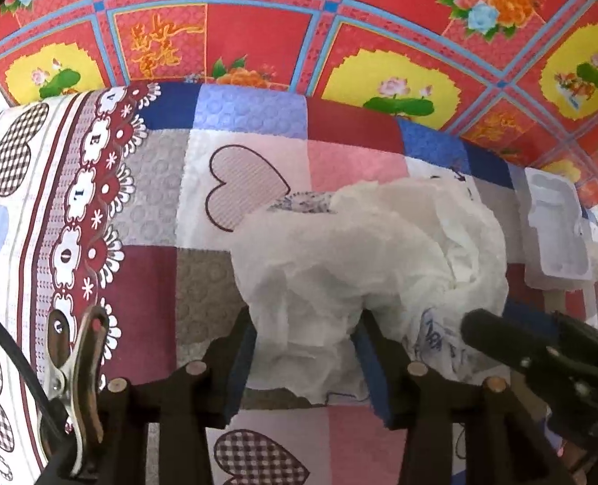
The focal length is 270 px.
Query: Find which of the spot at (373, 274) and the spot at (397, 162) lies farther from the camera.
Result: the spot at (397, 162)
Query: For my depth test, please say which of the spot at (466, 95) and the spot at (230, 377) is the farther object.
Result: the spot at (466, 95)
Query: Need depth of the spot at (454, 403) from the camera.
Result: 6.0 cm
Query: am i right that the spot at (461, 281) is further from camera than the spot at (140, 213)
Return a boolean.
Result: false
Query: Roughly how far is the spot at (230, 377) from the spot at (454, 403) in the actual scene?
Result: 6.8 cm
